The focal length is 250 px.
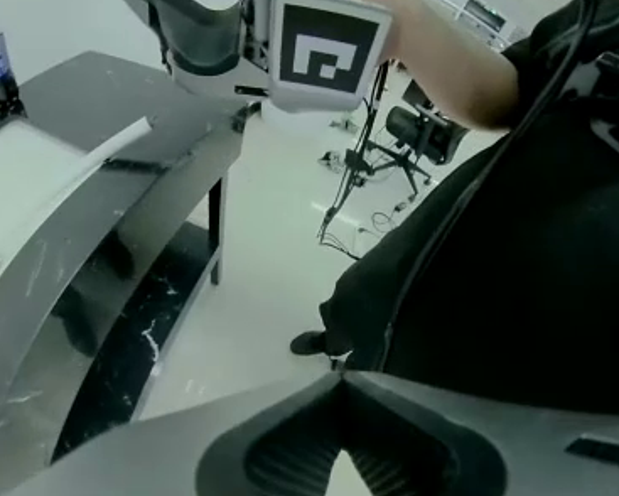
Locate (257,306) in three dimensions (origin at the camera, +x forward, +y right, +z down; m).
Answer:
(1.318, -0.276, 0.303)

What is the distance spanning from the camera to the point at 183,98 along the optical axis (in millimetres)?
507

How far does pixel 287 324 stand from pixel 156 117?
109.7 cm

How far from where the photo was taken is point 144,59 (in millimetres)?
764

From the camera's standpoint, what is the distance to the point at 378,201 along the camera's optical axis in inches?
75.49

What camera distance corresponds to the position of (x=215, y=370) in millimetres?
1124

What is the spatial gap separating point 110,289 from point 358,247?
1.455 meters

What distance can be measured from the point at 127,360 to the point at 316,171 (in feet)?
5.454

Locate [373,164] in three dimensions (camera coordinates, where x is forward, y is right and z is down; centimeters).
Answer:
(207.1, 53.9, -72.0)

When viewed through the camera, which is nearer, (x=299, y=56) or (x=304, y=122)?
(x=299, y=56)

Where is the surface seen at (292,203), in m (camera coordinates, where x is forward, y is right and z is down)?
(1.708, -0.116, -0.301)

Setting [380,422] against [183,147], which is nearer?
[380,422]

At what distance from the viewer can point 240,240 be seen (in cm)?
148.6

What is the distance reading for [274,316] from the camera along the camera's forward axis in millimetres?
1312

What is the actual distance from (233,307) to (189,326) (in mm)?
236

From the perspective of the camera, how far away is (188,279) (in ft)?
2.871

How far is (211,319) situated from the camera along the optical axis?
48.66 inches

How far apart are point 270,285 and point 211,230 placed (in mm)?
566

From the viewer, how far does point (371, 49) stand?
0.121 meters

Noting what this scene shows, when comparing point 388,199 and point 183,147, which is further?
point 388,199

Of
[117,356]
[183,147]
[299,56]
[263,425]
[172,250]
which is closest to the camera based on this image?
[263,425]

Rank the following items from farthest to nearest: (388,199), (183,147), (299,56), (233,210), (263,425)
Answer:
1. (388,199)
2. (233,210)
3. (183,147)
4. (299,56)
5. (263,425)

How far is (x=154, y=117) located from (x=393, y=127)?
172.0 centimetres
